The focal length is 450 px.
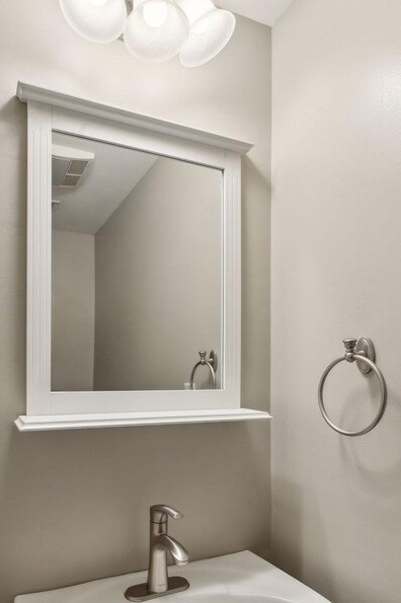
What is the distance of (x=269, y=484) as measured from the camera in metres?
1.21

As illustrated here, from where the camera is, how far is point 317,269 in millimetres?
1148

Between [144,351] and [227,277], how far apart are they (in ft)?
1.01

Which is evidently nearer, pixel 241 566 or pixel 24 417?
pixel 24 417

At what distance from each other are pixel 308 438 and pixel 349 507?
0.62 feet

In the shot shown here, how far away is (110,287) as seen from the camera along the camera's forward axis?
104cm

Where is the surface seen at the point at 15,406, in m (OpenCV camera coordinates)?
(-0.40, 0.23, 0.92)

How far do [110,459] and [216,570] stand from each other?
14.7 inches

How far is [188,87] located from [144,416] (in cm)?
83

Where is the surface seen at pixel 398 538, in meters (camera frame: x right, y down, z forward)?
(0.39, 0.47, 0.86)

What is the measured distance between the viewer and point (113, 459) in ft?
3.30

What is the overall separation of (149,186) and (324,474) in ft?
2.66

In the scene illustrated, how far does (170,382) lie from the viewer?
3.60 ft

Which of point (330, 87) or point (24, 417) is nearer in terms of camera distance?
point (24, 417)

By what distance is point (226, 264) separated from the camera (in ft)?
4.01

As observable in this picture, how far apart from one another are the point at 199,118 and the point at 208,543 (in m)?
1.10

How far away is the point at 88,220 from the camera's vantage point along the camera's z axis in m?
1.04

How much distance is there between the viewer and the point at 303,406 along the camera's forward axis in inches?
44.7

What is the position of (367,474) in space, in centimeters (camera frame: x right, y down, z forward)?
(35, 37, 95)

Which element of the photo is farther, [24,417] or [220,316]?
[220,316]

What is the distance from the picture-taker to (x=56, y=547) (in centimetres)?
91
